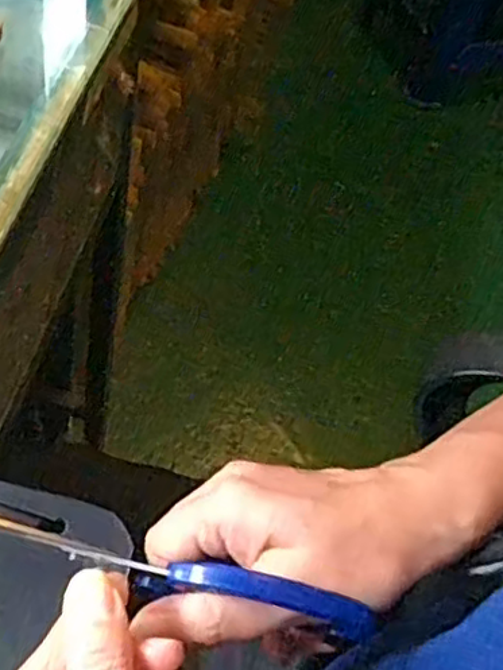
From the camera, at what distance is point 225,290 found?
1303 millimetres

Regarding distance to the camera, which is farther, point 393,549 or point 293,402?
point 293,402

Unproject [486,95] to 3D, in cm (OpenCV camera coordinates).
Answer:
(49.0, -51.4, 170.1)

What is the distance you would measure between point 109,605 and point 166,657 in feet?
0.079

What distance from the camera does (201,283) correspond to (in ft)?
4.166

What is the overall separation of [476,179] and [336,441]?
527mm

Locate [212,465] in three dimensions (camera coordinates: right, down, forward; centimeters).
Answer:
(-6.7, 20.6, 122.3)

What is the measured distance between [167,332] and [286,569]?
3.269ft

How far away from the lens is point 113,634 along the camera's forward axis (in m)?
0.241

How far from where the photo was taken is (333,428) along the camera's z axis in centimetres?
131.9

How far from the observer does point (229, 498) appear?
0.296 metres

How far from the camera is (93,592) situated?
9.81 inches

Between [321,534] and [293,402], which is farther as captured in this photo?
[293,402]

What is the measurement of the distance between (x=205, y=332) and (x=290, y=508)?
3.306 feet

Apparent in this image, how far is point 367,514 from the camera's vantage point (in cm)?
29.6

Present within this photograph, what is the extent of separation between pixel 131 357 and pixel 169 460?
17.7 cm

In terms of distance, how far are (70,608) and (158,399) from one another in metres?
1.010

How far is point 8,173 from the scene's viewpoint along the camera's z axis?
1.321 feet

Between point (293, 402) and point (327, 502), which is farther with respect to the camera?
point (293, 402)

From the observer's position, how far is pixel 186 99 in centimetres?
110.9

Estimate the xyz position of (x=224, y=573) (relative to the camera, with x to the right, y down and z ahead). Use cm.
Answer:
(-1.1, 8.3, 27.3)
